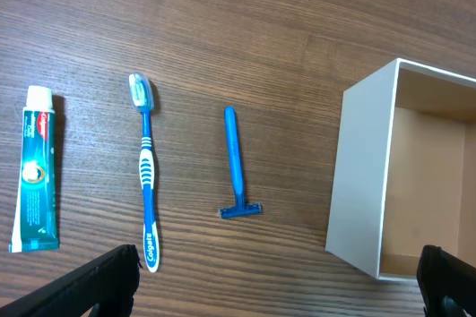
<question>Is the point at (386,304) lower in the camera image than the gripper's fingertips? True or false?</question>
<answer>True.</answer>
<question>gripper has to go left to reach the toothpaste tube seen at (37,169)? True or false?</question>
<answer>true</answer>
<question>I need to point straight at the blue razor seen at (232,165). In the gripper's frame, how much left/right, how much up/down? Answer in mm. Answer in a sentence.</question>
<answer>The in-plane displacement from the gripper axis to the blue razor seen at (232,165) amounts to 47 mm left and 65 mm down.</answer>
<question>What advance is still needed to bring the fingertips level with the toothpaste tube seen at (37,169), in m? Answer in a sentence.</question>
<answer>The along-axis distance from the fingertips to the toothpaste tube seen at (37,169) works out to 0.147 m.</answer>
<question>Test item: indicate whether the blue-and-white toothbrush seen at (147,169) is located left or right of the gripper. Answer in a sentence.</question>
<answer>Aligning the TCP with the blue-and-white toothbrush seen at (147,169) requires a shift to the left.</answer>
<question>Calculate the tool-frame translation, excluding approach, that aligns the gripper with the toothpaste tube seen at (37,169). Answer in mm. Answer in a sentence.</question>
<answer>The in-plane displacement from the gripper axis to the toothpaste tube seen at (37,169) amounts to 209 mm left and 47 mm down.</answer>
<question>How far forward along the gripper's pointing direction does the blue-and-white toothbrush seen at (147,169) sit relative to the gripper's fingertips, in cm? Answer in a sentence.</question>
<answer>For the fingertips to be even with the blue-and-white toothbrush seen at (147,169), the arm must advance 17.0 cm.</answer>
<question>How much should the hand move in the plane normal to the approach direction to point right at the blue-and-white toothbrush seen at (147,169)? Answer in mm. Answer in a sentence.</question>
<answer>The in-plane displacement from the gripper axis to the blue-and-white toothbrush seen at (147,169) amounts to 125 mm left and 60 mm down.</answer>
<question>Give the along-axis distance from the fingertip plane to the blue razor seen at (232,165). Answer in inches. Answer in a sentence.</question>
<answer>The forward offset of the blue razor seen at (232,165) from the gripper's fingertips along the tool axis is 7.4 in.</answer>
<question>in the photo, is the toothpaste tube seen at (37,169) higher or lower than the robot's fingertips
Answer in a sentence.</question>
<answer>The toothpaste tube seen at (37,169) is higher in the photo.</answer>
